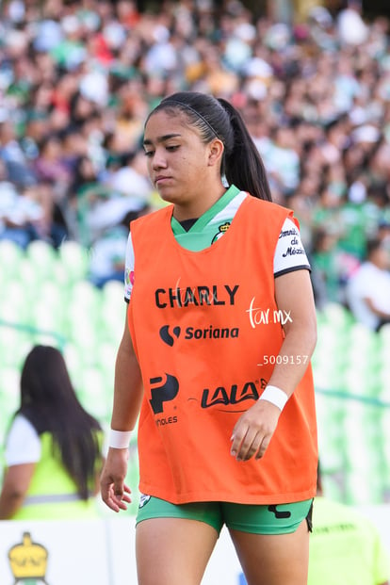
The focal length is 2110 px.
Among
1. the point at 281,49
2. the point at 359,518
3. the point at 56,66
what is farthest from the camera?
the point at 281,49

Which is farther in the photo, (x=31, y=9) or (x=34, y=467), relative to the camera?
(x=31, y=9)

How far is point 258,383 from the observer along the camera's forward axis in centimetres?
545

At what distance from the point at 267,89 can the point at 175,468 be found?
2424 centimetres

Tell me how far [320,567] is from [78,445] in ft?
6.99

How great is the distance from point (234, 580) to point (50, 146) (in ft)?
38.5

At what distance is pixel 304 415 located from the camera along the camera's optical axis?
18.2 feet

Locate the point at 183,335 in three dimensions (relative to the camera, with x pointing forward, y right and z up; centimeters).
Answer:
(551, -3, -11)

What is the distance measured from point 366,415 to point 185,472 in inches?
362

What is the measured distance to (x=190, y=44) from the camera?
30953 mm

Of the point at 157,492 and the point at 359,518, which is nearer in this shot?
the point at 157,492

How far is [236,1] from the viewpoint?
4103 cm

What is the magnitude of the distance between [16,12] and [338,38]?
1120 centimetres

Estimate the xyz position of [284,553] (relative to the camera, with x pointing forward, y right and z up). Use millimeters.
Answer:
(5391, 228, -667)

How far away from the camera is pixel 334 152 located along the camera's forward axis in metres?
26.6

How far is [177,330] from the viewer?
5547mm

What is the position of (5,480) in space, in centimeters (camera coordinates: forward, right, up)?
(897, -81, -80)

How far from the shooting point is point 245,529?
5430mm

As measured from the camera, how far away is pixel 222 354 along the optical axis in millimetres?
5430

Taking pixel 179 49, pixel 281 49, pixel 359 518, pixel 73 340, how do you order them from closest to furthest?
pixel 359 518
pixel 73 340
pixel 179 49
pixel 281 49

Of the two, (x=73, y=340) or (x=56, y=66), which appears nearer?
(x=73, y=340)

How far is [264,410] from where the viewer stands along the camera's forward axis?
16.6 ft

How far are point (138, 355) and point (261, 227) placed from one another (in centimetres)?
53
